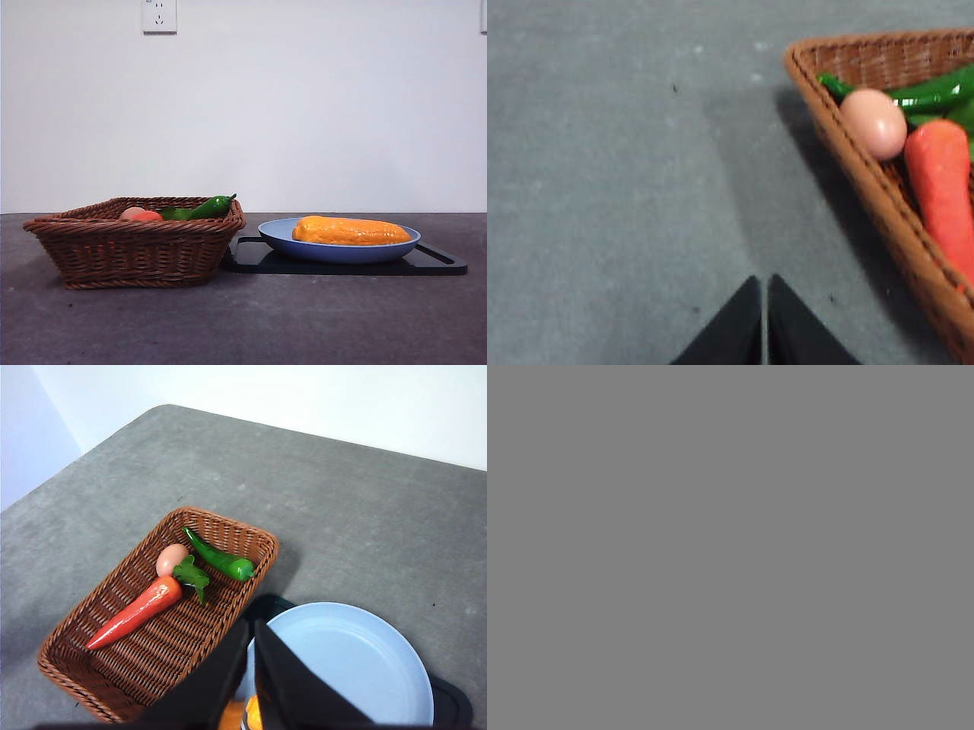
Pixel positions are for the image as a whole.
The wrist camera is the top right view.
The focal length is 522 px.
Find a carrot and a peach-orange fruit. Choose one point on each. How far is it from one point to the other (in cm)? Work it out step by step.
Carrot: at (947, 196), depth ~ 30.1 cm
Peach-orange fruit: at (872, 123), depth ~ 35.3 cm
Gap across the image ~ 5.6 cm
Depth gap = 35.3 - 30.1 = 5.2 cm
Distance = sqrt(gap across the image**2 + depth gap**2) = sqrt(5.6**2 + 5.2**2) = 7.6 cm
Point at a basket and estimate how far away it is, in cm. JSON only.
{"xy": [895, 221], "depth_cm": 25.1}
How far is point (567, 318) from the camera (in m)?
0.279
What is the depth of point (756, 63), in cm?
53.6
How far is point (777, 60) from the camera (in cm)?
54.3
